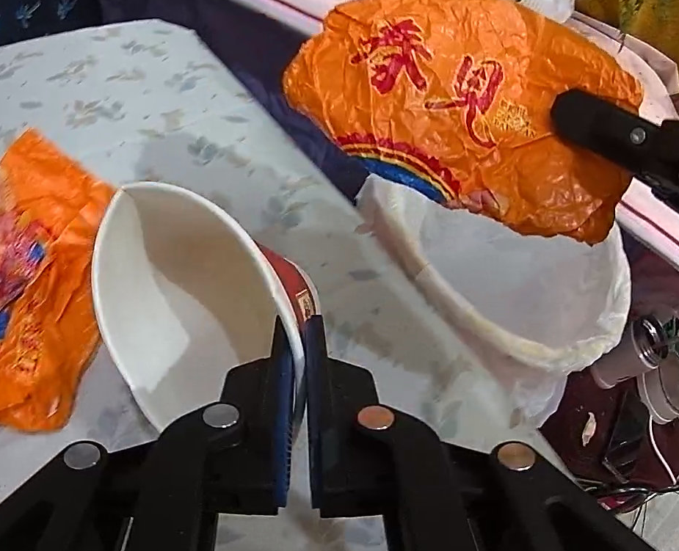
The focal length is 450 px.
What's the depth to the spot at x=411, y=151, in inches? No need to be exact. 6
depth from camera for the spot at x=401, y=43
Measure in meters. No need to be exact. 0.15
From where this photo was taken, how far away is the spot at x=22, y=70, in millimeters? 277
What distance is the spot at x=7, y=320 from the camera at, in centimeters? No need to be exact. 17
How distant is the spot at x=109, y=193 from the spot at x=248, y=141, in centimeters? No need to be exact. 14
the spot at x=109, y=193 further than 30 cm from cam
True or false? false
